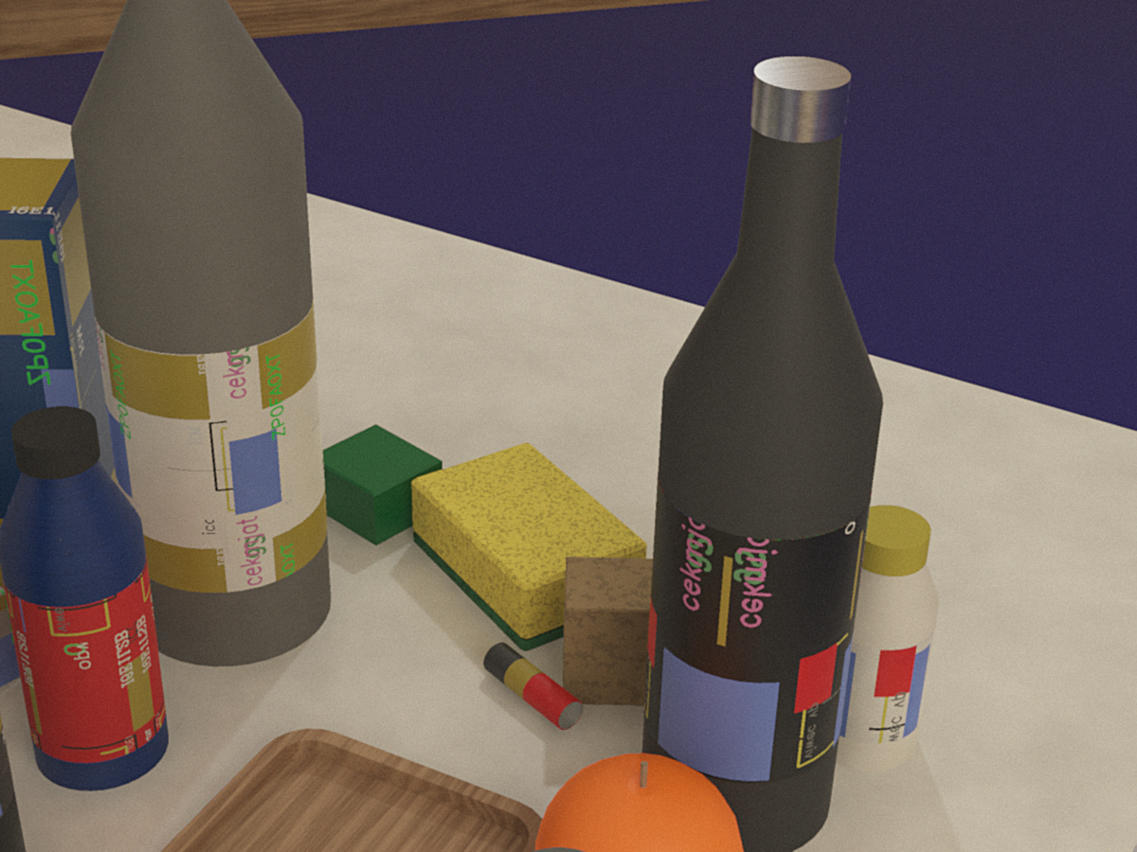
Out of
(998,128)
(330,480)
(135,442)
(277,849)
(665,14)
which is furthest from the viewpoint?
(665,14)

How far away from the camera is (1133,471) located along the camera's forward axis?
3.025ft

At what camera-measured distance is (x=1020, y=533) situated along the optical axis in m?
0.872

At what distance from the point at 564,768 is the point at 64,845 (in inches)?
7.73

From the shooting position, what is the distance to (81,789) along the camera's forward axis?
0.704m

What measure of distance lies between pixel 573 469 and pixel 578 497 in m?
0.088

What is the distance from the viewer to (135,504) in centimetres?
74.1

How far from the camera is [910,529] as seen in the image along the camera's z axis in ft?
2.252

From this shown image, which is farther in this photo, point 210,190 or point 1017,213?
point 1017,213

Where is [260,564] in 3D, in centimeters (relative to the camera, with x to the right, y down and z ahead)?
(-13.0, 5.8, 75.0)

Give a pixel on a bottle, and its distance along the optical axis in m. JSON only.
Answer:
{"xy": [767, 487], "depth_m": 0.591}

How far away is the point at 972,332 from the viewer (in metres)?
2.433

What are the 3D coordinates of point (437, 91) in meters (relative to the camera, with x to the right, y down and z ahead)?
(-0.233, -0.596, 3.165)

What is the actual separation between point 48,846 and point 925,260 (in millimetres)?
2112

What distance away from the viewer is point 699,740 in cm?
65.5

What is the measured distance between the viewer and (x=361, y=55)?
3.314m

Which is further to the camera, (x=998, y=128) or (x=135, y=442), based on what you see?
(x=998, y=128)

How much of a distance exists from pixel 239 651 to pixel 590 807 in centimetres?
22.0
